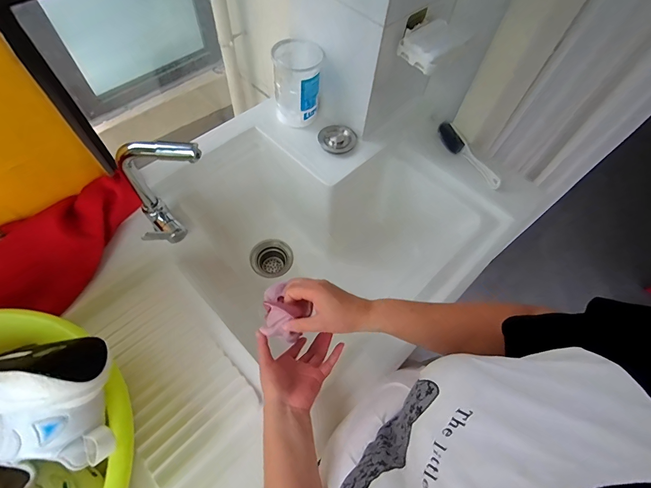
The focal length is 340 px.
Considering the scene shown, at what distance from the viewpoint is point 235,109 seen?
1485mm

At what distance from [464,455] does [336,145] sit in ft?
2.098

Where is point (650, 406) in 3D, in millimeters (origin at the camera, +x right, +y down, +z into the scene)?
(177, 89, 185)

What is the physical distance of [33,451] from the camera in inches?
13.55

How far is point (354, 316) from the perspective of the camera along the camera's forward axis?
452 mm

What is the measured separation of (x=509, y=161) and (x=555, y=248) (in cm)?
97.8

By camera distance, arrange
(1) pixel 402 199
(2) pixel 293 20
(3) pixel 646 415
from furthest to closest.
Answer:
(1) pixel 402 199, (2) pixel 293 20, (3) pixel 646 415

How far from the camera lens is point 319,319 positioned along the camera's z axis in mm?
454

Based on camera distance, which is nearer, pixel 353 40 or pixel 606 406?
pixel 606 406

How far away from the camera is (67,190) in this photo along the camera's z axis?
2.068 ft

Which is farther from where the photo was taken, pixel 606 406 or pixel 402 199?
pixel 402 199

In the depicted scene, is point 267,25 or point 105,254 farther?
point 267,25

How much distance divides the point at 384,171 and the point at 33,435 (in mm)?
783

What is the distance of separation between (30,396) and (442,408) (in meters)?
0.391

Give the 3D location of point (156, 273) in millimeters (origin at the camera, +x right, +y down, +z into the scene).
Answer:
(-319, 56, 642)

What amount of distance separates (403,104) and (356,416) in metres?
0.726

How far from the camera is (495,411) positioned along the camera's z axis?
247mm

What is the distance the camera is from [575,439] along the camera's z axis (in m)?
0.197

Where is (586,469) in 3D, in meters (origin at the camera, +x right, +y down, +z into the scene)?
(0.140, 0.121, 0.182)

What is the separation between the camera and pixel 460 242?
0.828m

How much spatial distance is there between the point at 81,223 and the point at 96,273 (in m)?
0.095

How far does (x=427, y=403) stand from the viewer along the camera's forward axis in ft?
0.994

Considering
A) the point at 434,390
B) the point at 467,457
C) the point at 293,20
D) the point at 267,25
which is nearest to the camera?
the point at 467,457
